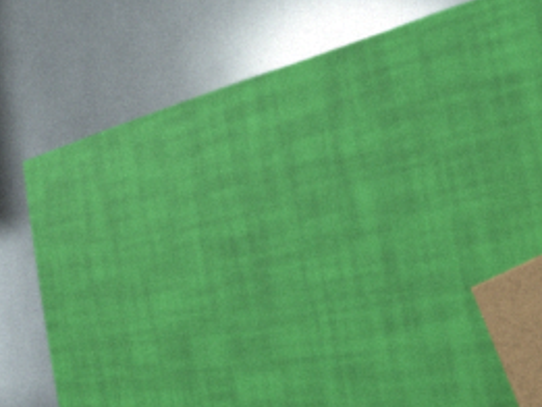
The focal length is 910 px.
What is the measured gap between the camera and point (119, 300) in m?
0.475

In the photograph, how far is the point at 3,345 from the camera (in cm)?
174.8

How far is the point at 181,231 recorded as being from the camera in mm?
444

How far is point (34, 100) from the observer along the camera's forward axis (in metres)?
1.661

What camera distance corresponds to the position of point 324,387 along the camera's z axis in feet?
1.288

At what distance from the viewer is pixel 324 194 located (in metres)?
0.390

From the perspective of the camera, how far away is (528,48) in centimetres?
32.9

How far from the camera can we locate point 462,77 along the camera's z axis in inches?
13.66

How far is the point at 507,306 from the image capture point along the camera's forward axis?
285mm
